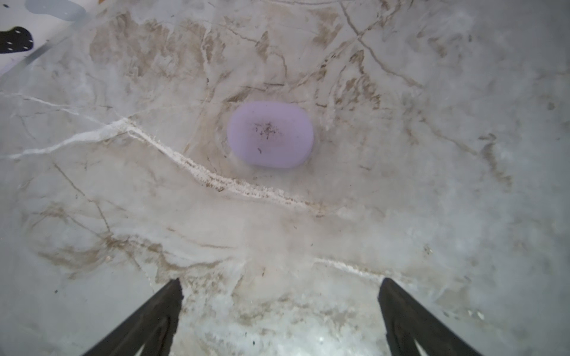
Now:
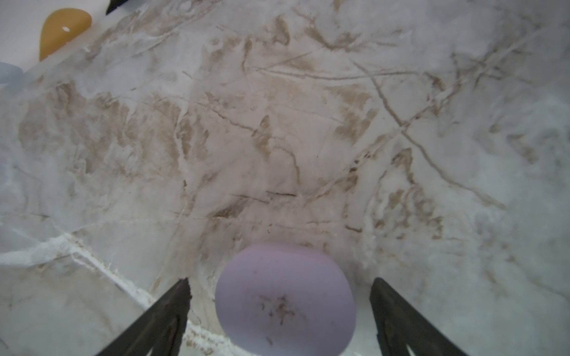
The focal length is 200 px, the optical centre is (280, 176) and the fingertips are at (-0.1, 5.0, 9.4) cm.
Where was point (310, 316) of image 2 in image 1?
[284, 133]
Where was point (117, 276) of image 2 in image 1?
[159, 145]
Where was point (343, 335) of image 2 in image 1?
[304, 145]
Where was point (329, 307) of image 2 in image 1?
[297, 128]
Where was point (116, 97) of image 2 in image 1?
[160, 22]
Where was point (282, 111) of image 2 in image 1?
[277, 27]
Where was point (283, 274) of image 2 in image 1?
[269, 111]
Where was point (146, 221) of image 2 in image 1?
[180, 106]
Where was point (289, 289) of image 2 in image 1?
[273, 119]
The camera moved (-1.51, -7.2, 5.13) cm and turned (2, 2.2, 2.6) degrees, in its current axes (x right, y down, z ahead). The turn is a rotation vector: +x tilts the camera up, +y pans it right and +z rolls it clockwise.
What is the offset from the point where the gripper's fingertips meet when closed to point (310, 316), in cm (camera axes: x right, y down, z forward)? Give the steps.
Match in image 1: (284, 133)
Lens distortion: small
Corrected for the turn = (284, 133) rotated by (-2, -2.2, -2.6) degrees = (275, 140)
Parallax in y = 140 - 316 = -176 px
Pixels from centre = 140 - 176 = -36 px
Depth = (focal length · move down - pixels from centre · move ahead) / parallax = (200 · (-7.2) - (-36) · 5.13) / (-176) = (-1440 - (-184.68)) / (-176) = -1255.32 / (-176) = 7.1 cm
Right of the camera ≈ 1.1 cm
Down from the camera ≈ 4.7 cm
Offset = (right, down, depth) - fingertips = (1.1, 4.7, 7.1) - (-0.1, 5.0, 9.4) = (1.2, -0.3, -2.3) cm
Between the fingers? maybe
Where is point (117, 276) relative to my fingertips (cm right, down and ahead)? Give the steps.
Match in image 1: (159, 145)
Lens distortion: small
Corrected for the turn = (159, 145) rotated by (-2, -2.2, -2.6) degrees = (148, 157)
Parallax in y = 157 - 276 = -119 px
Pixels from centre = 157 - 176 = -19 px
Depth = (focal length · move down - pixels from centre · move ahead) / parallax = (200 · (-7.2) - (-19) · 5.13) / (-119) = (-1440 - (-97.47)) / (-119) = -1342.53 / (-119) = 11.3 cm
Right of the camera ≈ -9.3 cm
Down from the camera ≈ 5.4 cm
Offset = (right, down, depth) - fingertips = (-9.3, 5.4, 11.3) - (-0.1, 5.0, 9.4) = (-9.2, 0.4, 1.9) cm
Between the fingers? no
